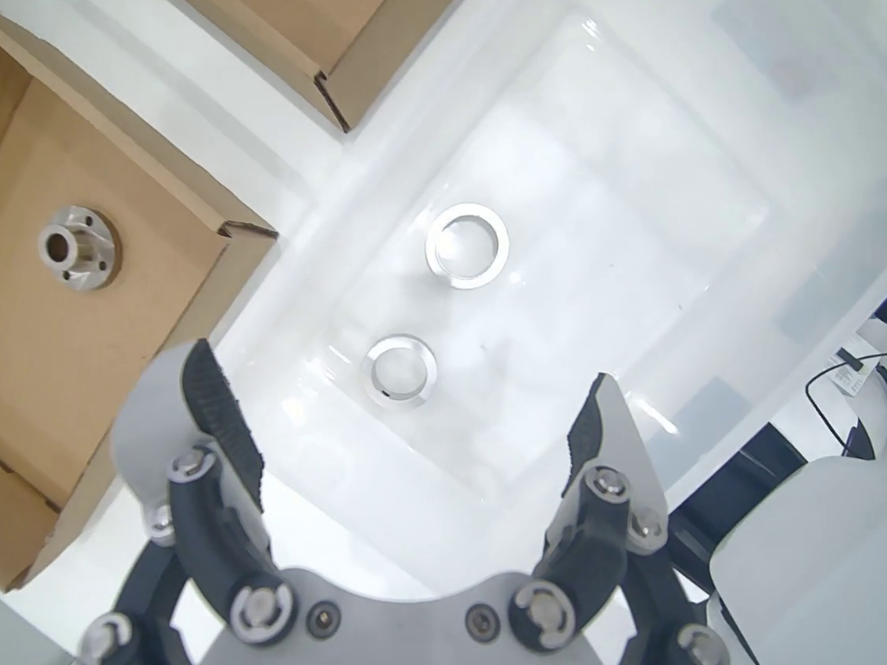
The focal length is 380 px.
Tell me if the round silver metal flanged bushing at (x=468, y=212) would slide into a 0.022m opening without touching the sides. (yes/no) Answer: no
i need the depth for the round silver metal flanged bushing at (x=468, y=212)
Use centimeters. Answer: 22.9
